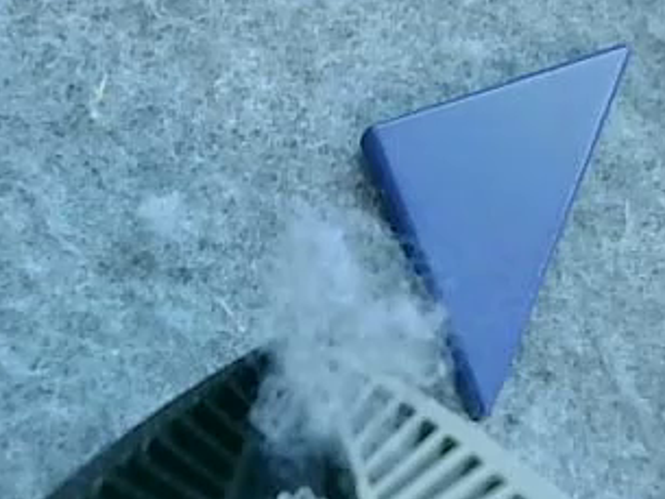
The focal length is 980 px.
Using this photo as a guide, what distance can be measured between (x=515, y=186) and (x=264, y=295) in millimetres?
41

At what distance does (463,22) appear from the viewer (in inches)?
6.22

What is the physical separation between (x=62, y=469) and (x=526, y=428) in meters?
0.07

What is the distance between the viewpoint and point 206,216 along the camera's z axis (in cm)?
14.7

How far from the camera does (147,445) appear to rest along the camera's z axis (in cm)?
10.5

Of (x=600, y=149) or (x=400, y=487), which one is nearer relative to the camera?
(x=400, y=487)

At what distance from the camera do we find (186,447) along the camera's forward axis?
0.354 ft

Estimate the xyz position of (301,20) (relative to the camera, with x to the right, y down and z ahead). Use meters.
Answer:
(-0.005, -0.036, 0.155)

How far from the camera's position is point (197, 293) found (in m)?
0.14

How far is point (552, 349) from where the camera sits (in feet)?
0.49

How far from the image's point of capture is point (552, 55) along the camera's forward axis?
0.16 meters

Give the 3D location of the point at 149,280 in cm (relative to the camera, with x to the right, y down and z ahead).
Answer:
(-2.7, 0.4, 14.5)

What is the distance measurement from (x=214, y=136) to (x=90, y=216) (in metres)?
0.02

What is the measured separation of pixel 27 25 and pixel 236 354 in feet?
0.20

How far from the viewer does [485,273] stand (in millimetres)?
142

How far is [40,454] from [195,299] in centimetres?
3.0

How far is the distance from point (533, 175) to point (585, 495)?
4.8 centimetres

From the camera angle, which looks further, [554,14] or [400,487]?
[554,14]

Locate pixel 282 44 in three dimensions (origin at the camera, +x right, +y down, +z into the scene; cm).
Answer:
(-0.8, -3.2, 15.4)

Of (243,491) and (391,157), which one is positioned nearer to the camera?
(243,491)

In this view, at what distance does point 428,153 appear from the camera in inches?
5.69
